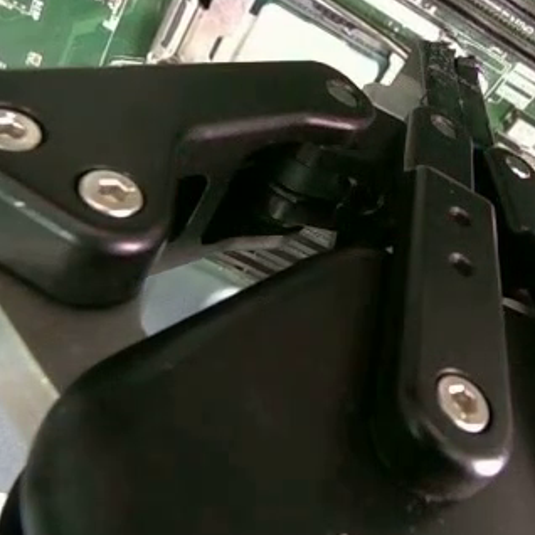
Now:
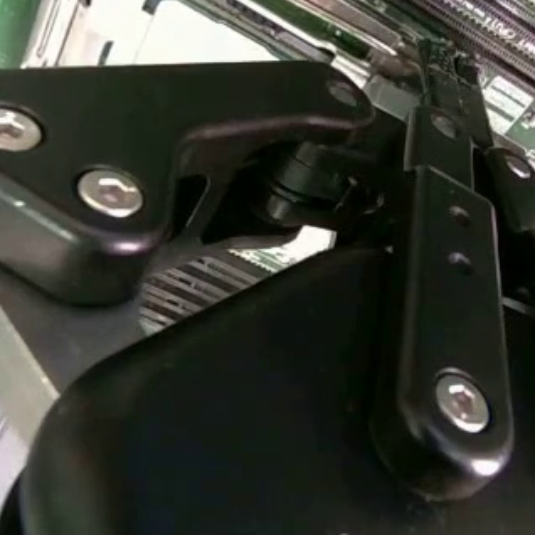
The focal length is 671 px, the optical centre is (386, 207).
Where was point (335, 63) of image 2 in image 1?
[391, 54]
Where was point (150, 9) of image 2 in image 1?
[255, 11]
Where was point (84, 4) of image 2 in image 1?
[203, 7]
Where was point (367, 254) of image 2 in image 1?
on the gripper
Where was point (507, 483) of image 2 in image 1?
on the gripper
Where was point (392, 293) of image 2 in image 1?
on the gripper
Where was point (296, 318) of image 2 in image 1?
on the gripper
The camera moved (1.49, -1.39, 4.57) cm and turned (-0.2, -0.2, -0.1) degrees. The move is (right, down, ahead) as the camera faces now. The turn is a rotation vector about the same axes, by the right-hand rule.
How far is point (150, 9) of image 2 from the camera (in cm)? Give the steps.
Match in image 1: (255, 11)
Lens distortion: small
Corrected for the turn = (255, 11) rotated by (0.2, 0.2, 0.1) degrees = (258, 8)
Disparity in x = 258 − 150 = 108 px
Pixels from centre = 258 − 386 = -128 px
Depth = (focal length × move right − pixels from centre × move ahead) ÷ disparity = (671 × 1.49 − (-128) × 4.57) ÷ 108 = (999.79 − (-584.96)) ÷ 108 = 1584.75 ÷ 108 = 14.7 cm
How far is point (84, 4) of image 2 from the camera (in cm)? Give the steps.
Match in image 1: (203, 7)
Lens distortion: small
Corrected for the turn = (203, 7) rotated by (0.2, 0.2, 0.1) degrees = (206, 4)
Disparity in x = 206 − 84 = 122 px
Pixels from centre = 206 − 386 = -180 px
Depth = (focal length × move right − pixels from centre × move ahead) ÷ disparity = (671 × 1.49 − (-180) × 4.57) ÷ 122 = (999.79 − (-822.6)) ÷ 122 = 1822.39 ÷ 122 = 14.9 cm
